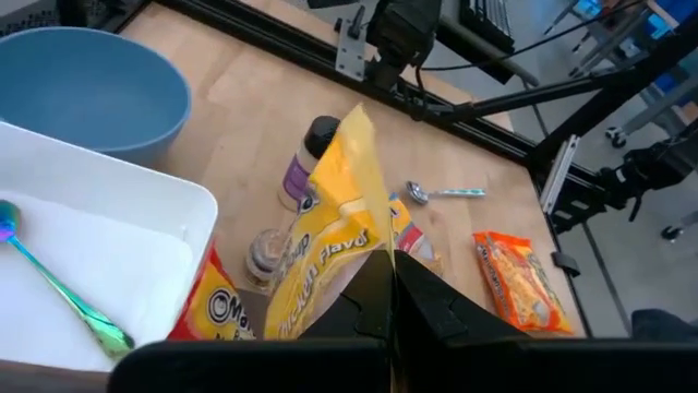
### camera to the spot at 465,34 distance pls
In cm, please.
Roughly 81.7 centimeters

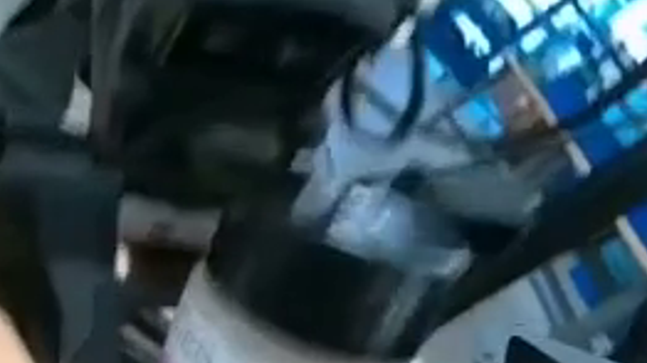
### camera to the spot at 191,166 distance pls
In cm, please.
Roughly 20.9 centimeters

